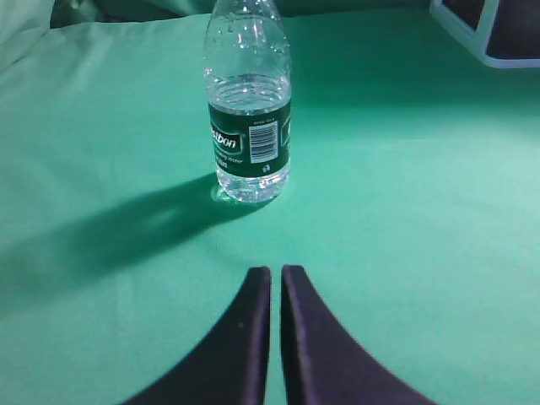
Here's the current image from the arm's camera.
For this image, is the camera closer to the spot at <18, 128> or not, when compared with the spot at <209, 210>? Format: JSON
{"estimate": false}
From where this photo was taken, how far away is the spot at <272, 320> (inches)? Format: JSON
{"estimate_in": 4.0}
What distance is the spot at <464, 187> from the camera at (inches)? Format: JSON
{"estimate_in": 13.4}
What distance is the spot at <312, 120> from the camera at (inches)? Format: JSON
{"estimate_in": 16.9}
